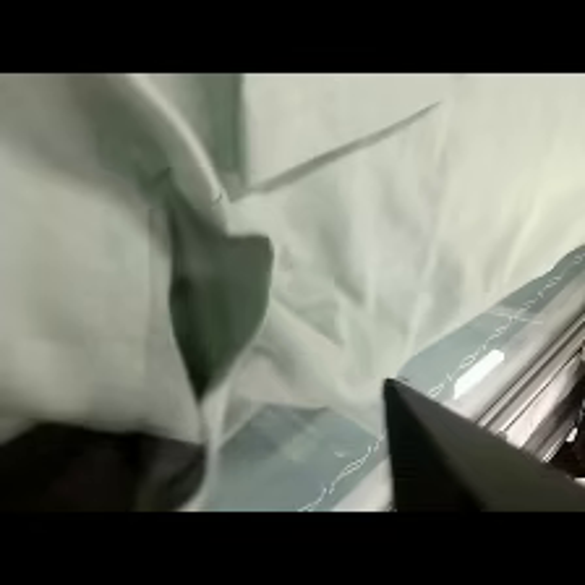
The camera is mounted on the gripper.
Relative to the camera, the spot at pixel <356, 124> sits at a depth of 22 centimetres.
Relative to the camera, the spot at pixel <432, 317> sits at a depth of 32 centimetres.
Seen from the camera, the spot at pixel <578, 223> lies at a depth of 41 centimetres.
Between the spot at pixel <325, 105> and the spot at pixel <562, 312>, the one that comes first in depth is the spot at pixel <325, 105>.
